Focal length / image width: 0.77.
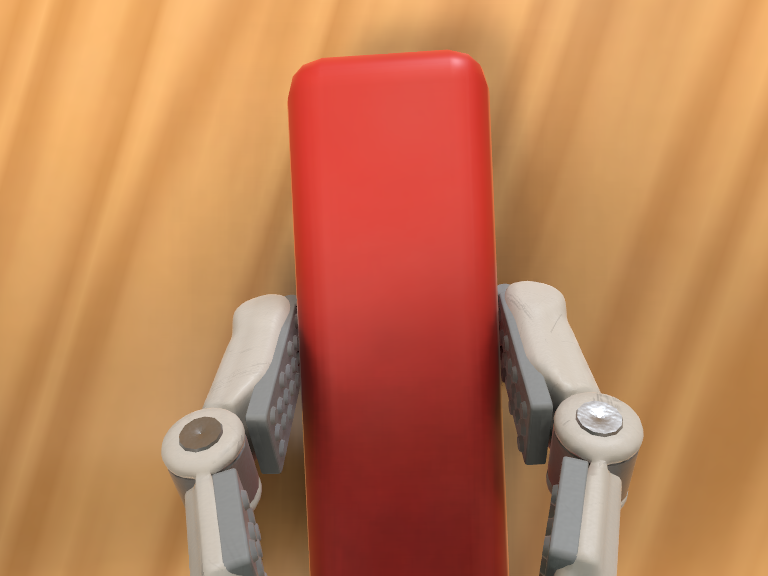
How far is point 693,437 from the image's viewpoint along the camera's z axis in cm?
14.8

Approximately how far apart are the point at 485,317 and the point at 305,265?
3.5cm

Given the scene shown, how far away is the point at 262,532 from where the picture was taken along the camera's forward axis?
15.4 cm

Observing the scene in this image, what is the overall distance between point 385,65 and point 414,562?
93 mm

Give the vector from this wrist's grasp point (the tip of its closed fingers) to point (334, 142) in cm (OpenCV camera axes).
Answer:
(-1.2, -3.9, -0.9)

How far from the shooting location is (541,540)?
5.91 inches

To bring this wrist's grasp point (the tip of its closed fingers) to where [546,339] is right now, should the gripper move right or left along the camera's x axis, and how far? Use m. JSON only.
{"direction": "right", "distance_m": 0.026}

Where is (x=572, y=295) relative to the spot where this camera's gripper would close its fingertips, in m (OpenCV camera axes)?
(0.044, -0.010, 0.029)

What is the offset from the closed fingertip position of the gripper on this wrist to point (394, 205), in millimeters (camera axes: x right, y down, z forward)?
(-1, -27, -9)

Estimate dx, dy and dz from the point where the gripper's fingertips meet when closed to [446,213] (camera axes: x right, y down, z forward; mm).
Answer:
(9, -25, -9)

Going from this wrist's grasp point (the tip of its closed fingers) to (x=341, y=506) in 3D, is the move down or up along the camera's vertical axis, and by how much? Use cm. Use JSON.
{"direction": "down", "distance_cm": 2.9}

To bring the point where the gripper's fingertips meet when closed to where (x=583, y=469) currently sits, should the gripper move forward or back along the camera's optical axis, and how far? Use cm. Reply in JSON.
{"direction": "back", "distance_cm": 3.5}

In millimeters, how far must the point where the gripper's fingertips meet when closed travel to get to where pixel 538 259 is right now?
50

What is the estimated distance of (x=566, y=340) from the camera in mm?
106

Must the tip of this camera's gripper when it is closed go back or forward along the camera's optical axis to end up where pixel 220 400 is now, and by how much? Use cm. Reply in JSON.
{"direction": "back", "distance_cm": 1.9}

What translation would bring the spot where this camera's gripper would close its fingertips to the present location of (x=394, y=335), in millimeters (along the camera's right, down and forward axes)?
(-1, -3, -8)

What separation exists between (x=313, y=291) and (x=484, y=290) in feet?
0.10

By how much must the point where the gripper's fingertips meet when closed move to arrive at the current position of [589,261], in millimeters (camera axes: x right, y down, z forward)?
(48, -18, 29)

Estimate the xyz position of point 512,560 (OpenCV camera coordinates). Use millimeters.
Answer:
(32, 69, 151)

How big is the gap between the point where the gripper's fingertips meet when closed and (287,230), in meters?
0.05
